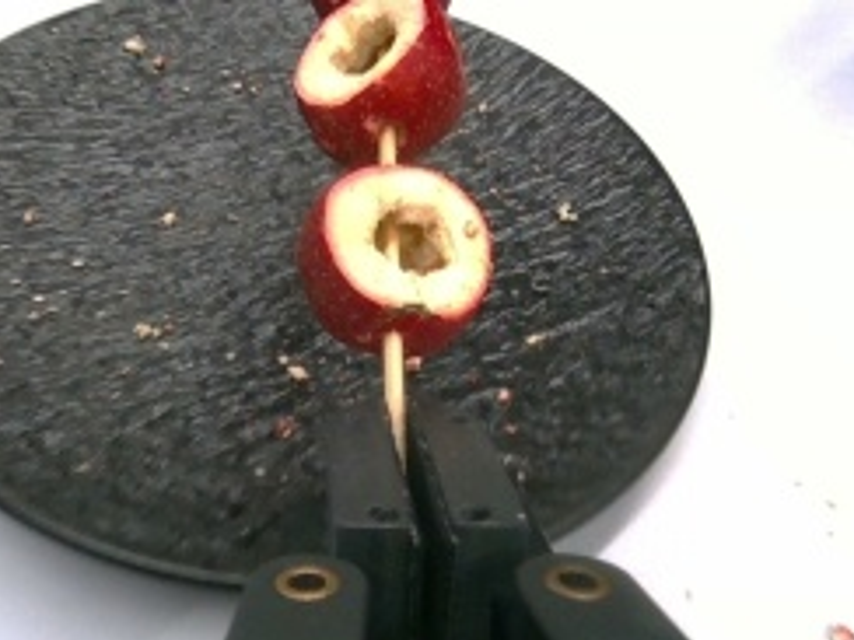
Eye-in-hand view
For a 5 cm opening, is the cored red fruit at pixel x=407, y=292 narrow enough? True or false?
True
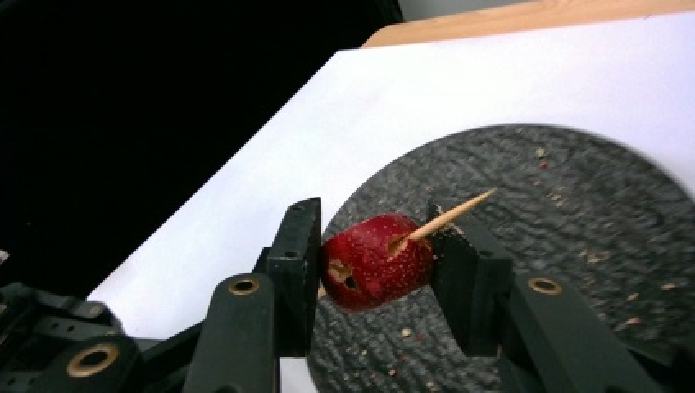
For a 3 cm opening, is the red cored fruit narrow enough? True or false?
True
